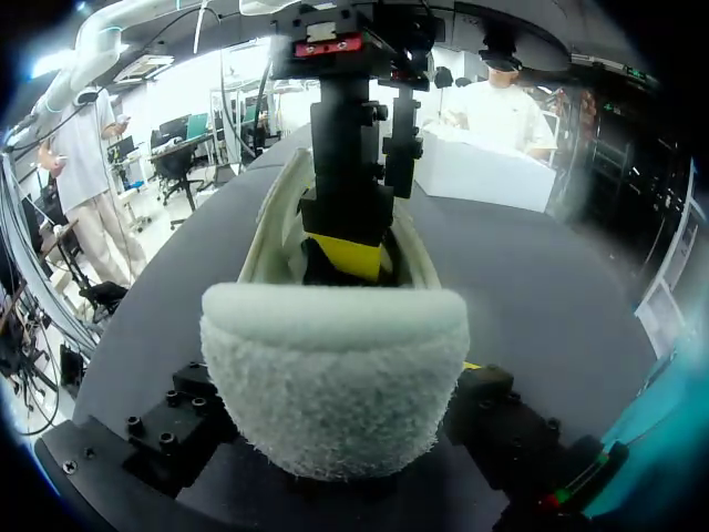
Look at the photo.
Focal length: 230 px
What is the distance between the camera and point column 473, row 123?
103.9 centimeters
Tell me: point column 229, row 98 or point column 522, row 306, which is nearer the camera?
point column 522, row 306
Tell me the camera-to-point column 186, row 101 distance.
279.5 centimeters
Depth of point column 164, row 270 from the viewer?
21.1 centimeters
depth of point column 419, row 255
8.8 centimeters
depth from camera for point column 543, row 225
31.1 centimeters
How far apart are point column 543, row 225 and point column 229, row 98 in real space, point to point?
213.8 centimeters
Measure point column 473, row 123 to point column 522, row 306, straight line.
137.7 centimeters
